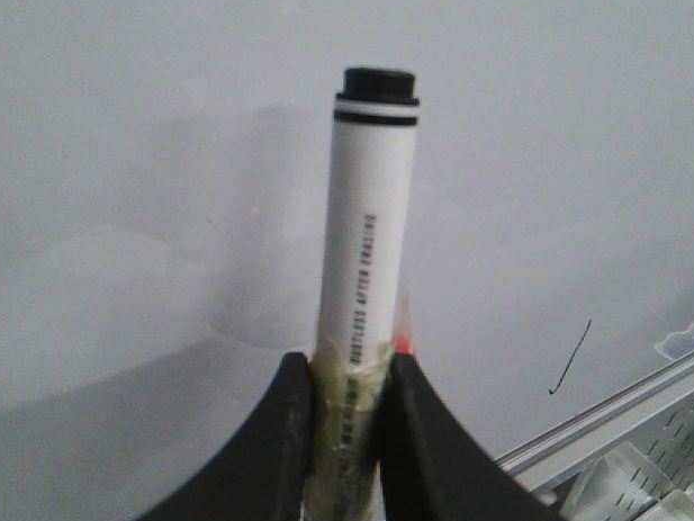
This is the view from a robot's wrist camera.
[request] I want to know how far the spot at (614, 502) is from the camera. Round it. Say it as you would aloud.
[reply] twenty-two inches
[request] The spot at (614, 502) to the spot at (656, 151), how far? Round it. Say it as you would aloud.
[reply] nineteen inches
[request] Please compare the spot at (656, 151) and the spot at (150, 179) and say which is nearer to the camera.
[reply] the spot at (150, 179)
[request] What's nearer the camera in this picture, the spot at (159, 161) or the spot at (465, 405)?
[reply] the spot at (159, 161)
[request] Report the point-to-point distance between the spot at (199, 325) and the spot at (150, 179). Round it. Say it as you would aloud.
[reply] two inches
[request] am i right that the spot at (691, 155) is further from camera than the spot at (199, 325)
(Y/N)
[reply] Y
